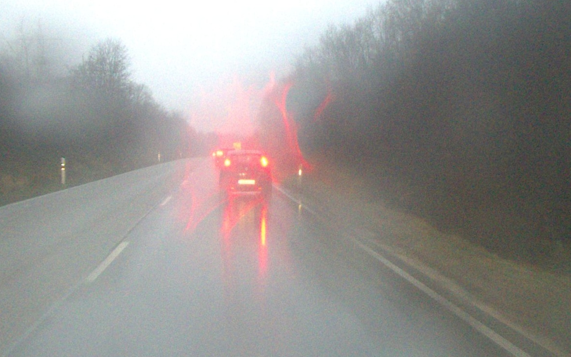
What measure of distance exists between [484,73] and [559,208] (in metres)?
5.86

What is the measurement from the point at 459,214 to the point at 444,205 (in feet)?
2.72

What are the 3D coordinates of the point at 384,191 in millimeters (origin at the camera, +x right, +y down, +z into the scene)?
(4299, 536, 34451)

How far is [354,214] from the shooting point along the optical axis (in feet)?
62.0

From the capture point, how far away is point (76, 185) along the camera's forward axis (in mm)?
30216

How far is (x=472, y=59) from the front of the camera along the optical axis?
22.1 meters

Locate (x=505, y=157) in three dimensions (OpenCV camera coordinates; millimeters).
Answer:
(5558, -516, 20301)

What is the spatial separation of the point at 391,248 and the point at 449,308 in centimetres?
500

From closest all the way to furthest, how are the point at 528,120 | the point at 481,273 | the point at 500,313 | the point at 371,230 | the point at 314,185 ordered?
the point at 500,313, the point at 481,273, the point at 371,230, the point at 528,120, the point at 314,185

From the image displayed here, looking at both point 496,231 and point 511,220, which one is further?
point 496,231

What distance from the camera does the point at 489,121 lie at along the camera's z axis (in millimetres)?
22271

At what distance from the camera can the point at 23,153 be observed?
1629 inches

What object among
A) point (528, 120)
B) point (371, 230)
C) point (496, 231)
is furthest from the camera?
point (496, 231)

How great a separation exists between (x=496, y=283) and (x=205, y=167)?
158 feet

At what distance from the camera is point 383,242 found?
13603 mm

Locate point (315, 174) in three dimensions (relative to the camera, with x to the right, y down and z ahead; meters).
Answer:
(1.17, -0.16, 31.18)

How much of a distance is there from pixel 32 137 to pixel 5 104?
20.2ft

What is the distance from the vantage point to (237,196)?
2384 centimetres

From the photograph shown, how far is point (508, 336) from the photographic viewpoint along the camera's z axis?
6.78 m

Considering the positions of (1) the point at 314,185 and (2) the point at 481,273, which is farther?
(1) the point at 314,185

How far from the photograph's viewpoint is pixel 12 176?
1233 inches

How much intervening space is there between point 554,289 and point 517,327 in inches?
84.1

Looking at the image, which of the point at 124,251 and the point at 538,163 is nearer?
the point at 124,251
